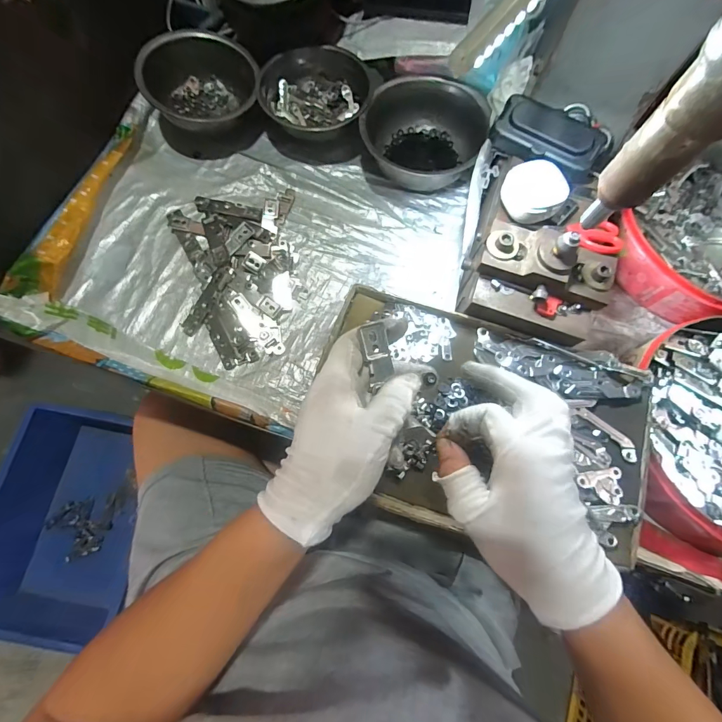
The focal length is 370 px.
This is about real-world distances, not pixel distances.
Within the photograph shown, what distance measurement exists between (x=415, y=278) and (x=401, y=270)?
0.019 m

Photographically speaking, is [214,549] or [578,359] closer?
[214,549]

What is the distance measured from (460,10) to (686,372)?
0.517 meters

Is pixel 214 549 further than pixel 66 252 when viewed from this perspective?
No

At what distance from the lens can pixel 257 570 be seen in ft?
0.845

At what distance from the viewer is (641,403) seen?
35.2 cm

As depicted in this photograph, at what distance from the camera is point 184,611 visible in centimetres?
24.1

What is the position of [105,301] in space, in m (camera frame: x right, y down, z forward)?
(-0.304, -0.071, 0.445)

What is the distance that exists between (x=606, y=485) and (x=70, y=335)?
0.569 meters

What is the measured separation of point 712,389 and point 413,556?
39.0cm

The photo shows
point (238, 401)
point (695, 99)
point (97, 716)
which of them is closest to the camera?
point (695, 99)

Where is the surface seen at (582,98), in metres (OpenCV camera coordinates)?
(0.230, -0.273, 0.388)

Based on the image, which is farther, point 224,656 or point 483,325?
point 483,325

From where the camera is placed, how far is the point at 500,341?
1.231 feet

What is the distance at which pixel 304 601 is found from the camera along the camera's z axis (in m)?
0.331

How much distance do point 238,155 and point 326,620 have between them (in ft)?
1.814

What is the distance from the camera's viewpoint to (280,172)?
1.643 feet

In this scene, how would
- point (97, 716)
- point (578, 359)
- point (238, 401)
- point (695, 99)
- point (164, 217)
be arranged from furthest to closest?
point (164, 217) → point (238, 401) → point (578, 359) → point (97, 716) → point (695, 99)

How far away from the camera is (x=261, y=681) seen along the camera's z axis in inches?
10.85

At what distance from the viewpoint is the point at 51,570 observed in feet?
3.024

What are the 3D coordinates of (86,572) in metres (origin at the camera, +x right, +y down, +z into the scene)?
(-0.688, 0.530, 0.937)

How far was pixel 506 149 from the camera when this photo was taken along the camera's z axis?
400 mm

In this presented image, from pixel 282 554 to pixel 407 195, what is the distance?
451 mm
